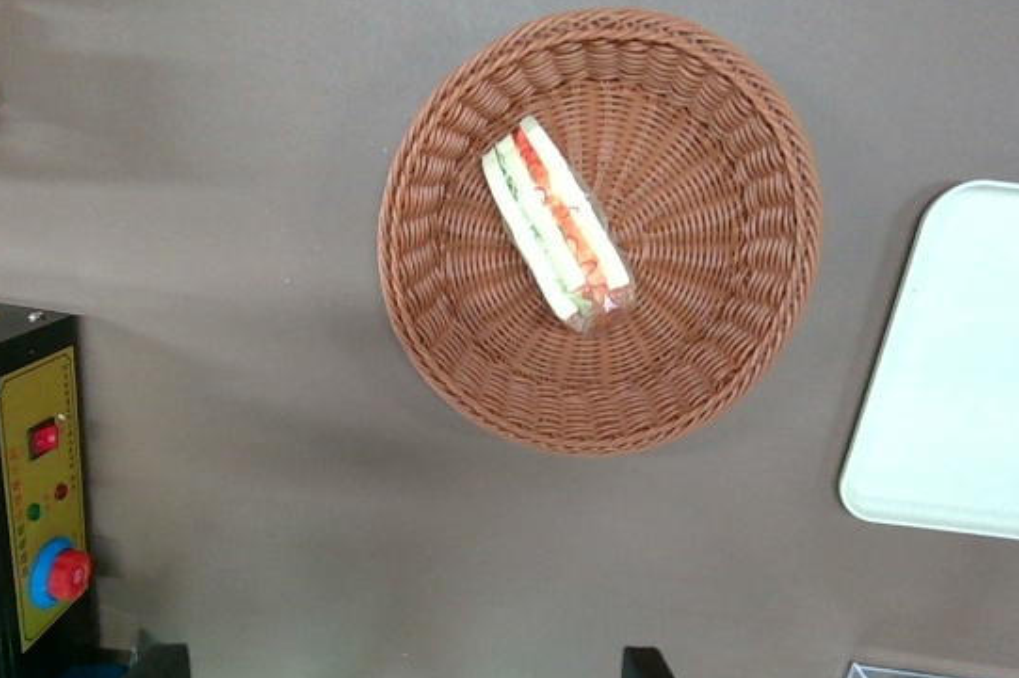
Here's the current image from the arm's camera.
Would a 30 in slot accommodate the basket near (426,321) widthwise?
yes
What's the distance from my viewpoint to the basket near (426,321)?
532 mm
